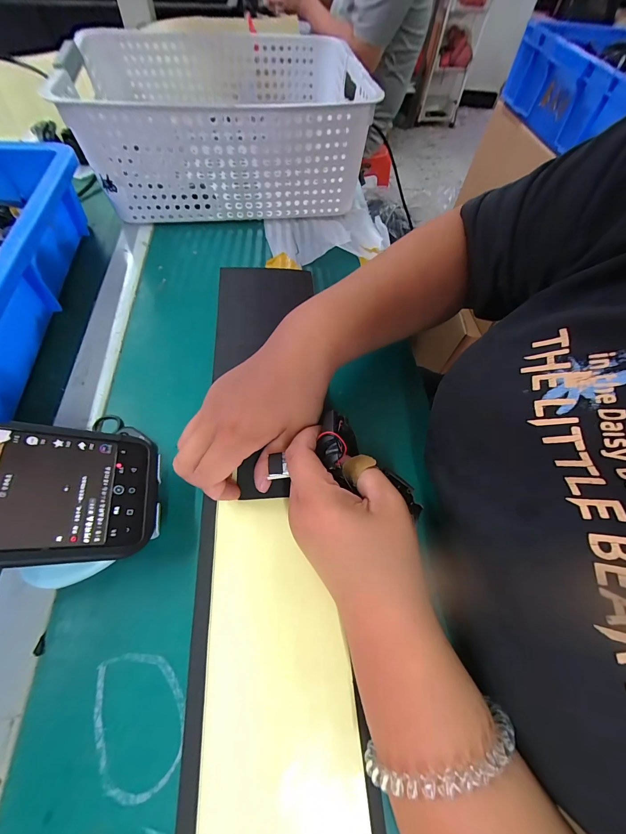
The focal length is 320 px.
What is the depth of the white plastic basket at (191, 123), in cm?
44.0
